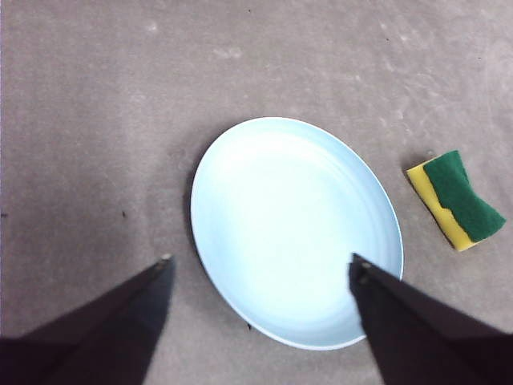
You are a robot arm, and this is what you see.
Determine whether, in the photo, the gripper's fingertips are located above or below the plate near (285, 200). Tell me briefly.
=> In the photo, the gripper's fingertips are below the plate near (285, 200).
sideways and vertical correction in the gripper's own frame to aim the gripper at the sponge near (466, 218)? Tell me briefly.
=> Shift 21.6 cm to the right and 9.0 cm down.
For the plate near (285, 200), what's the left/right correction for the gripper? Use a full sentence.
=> The lateral offset of the plate near (285, 200) from the gripper fingertips is 2.1 cm to the right.
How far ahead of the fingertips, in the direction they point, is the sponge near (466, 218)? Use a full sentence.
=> The gripper's remaining advance to be level with the sponge near (466, 218) is 24.0 cm.
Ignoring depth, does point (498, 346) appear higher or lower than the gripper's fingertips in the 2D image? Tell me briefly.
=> In the 2D image, point (498, 346) appears lower than the gripper's fingertips.
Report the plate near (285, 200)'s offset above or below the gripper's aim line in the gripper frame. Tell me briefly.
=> Move 5.1 cm down.
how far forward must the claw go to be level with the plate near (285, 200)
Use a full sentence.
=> To be level with the plate near (285, 200), the gripper must still advance 19.5 cm.
